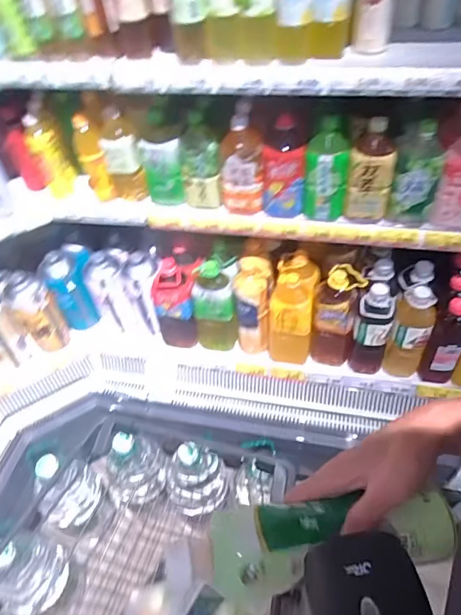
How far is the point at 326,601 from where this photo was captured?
250 mm

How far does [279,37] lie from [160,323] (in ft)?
2.445

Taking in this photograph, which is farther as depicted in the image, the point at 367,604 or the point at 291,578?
the point at 291,578

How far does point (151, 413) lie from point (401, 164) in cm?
87.5

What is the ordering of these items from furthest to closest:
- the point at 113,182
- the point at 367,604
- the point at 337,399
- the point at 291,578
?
the point at 337,399
the point at 113,182
the point at 291,578
the point at 367,604

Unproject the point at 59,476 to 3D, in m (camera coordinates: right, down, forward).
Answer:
(-0.445, 0.441, 1.184)

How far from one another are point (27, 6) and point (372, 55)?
62.6 cm

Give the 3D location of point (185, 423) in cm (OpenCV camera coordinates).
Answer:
(-12.2, 31.3, 122.8)

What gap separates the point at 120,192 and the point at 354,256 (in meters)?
0.594

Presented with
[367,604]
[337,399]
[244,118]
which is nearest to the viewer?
[367,604]

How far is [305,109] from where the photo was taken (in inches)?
33.14

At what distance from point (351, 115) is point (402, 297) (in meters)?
0.431

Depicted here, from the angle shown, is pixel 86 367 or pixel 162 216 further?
pixel 86 367

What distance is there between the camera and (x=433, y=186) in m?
0.884

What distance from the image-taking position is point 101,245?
4.260ft

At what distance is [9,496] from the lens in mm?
1148

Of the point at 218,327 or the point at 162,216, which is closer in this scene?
the point at 162,216

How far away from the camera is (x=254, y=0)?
0.745 metres

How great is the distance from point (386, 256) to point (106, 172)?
698mm

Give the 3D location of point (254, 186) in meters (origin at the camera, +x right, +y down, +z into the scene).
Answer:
(0.051, -0.259, 0.974)

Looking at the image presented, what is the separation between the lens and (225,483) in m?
1.223

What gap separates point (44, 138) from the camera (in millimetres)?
1012

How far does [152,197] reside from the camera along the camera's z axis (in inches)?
42.02
